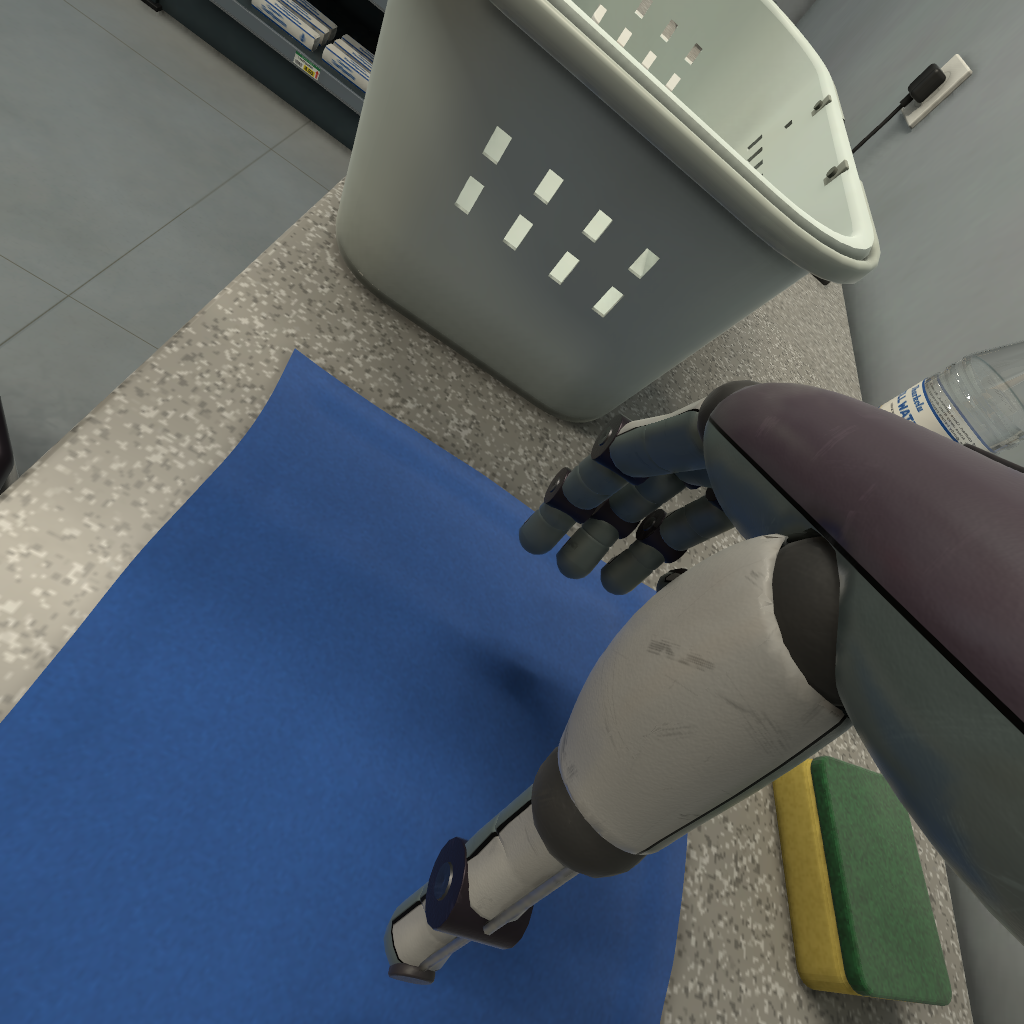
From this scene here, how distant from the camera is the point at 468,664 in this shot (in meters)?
0.26

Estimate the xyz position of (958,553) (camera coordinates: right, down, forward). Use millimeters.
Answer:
(46, 4, 63)

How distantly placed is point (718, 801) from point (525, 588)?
0.20 meters

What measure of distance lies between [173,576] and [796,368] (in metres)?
0.57

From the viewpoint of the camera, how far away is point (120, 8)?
1.67 metres

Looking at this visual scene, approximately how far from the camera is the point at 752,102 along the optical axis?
49.2 cm

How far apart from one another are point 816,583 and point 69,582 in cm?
21.7

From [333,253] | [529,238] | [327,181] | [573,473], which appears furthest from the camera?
[327,181]

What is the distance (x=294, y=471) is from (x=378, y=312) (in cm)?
11.8

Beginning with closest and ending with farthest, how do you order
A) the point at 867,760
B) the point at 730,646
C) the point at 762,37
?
the point at 730,646
the point at 867,760
the point at 762,37

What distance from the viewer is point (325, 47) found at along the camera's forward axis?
67.87 inches

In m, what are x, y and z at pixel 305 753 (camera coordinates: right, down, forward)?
(-0.069, 0.081, 0.208)

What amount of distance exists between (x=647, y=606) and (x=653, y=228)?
215mm

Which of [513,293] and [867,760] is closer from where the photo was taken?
[513,293]

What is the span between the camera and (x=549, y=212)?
26.6 cm

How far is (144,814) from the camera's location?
0.18 m

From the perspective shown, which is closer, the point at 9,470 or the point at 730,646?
the point at 730,646

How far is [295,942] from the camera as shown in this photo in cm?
18.3

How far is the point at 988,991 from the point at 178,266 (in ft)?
5.43

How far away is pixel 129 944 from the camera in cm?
16.4

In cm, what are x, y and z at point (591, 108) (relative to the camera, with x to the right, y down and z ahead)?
(3.0, -15.0, 23.1)

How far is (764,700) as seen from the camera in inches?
3.06
